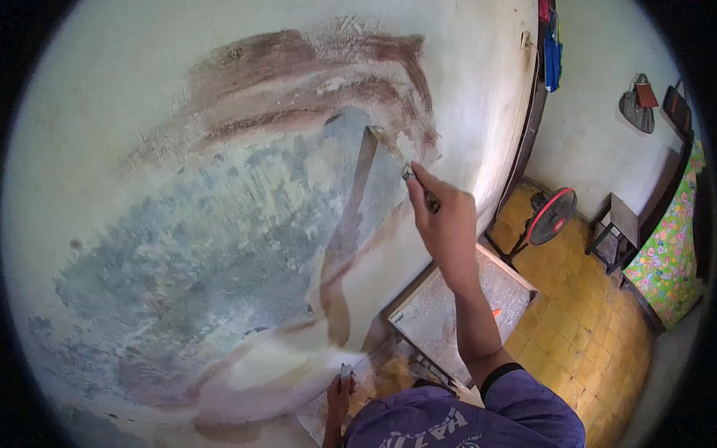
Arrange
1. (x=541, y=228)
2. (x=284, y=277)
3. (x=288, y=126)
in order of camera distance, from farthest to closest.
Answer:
(x=541, y=228)
(x=284, y=277)
(x=288, y=126)

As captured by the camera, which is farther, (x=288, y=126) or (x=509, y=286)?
(x=509, y=286)

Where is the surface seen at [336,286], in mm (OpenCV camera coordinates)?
(-52, 150, 537)

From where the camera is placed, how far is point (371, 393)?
123.1 cm

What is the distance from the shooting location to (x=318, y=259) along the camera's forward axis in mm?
424

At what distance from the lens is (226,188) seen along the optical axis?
22.8 centimetres

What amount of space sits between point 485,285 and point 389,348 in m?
0.820

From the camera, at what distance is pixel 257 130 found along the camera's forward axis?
0.218 metres

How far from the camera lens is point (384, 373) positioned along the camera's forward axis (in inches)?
50.94

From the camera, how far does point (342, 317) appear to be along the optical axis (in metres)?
0.665

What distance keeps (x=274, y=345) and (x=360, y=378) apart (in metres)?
1.088

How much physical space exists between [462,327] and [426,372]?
1.172m

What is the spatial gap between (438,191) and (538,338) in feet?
5.961

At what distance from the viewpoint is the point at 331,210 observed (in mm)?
376

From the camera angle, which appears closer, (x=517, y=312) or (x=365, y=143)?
(x=365, y=143)

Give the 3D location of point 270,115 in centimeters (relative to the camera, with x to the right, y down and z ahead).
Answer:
(-9.5, -11.7, 21.8)

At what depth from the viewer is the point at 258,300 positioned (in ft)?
1.200

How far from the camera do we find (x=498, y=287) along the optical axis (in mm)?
844

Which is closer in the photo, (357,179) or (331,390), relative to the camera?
(357,179)

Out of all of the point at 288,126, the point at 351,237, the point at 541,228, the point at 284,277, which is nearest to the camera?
the point at 288,126

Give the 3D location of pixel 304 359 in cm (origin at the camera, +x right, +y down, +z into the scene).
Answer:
(-18.3, 45.9, 67.8)

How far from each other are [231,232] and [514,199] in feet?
7.969

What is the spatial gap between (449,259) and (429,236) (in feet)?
0.118
